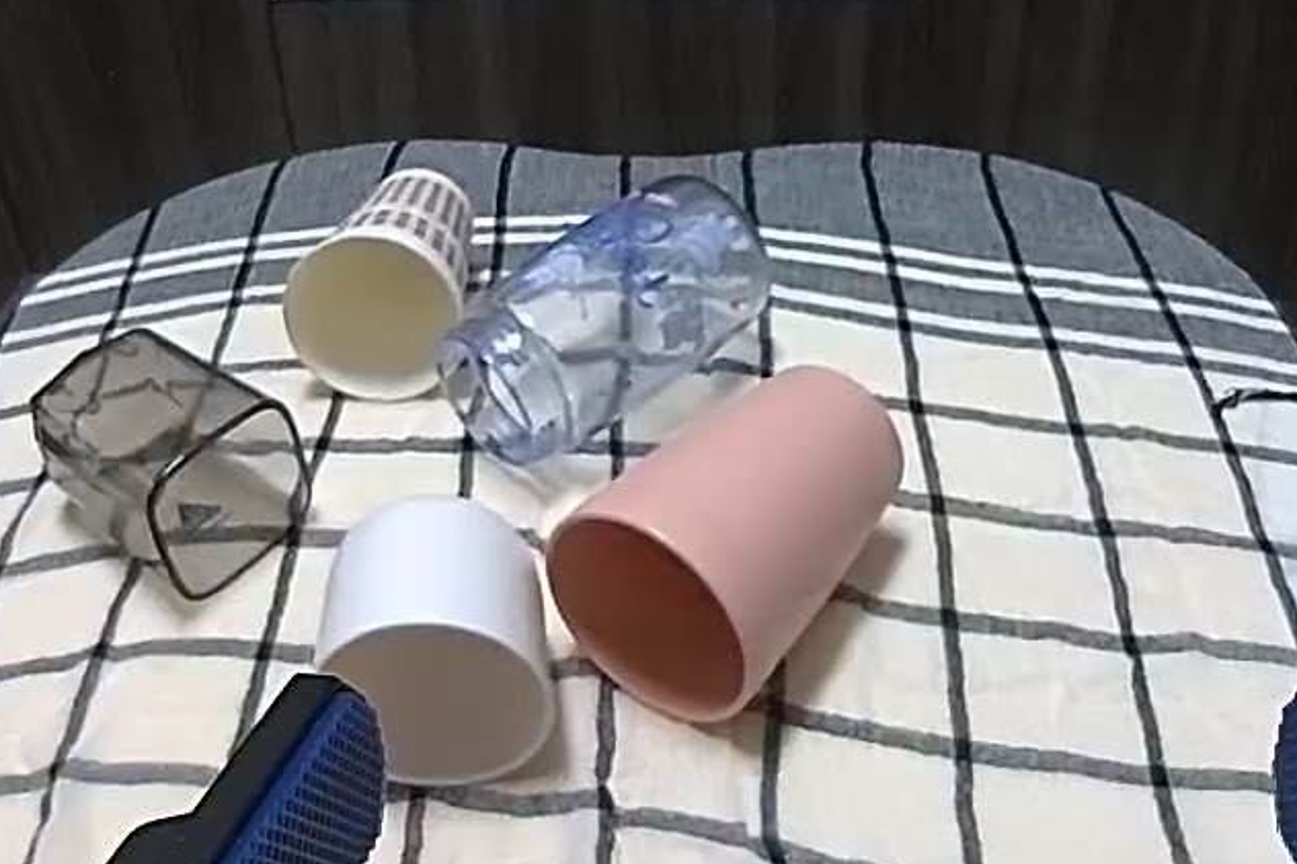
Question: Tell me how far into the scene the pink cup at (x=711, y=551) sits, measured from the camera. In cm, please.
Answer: 33.9 centimeters.

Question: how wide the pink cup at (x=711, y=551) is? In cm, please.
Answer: 6.6 centimeters.

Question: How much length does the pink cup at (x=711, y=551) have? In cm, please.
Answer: 12.1 centimeters.

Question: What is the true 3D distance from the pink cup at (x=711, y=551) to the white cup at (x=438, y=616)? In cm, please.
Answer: 7.6 centimeters.

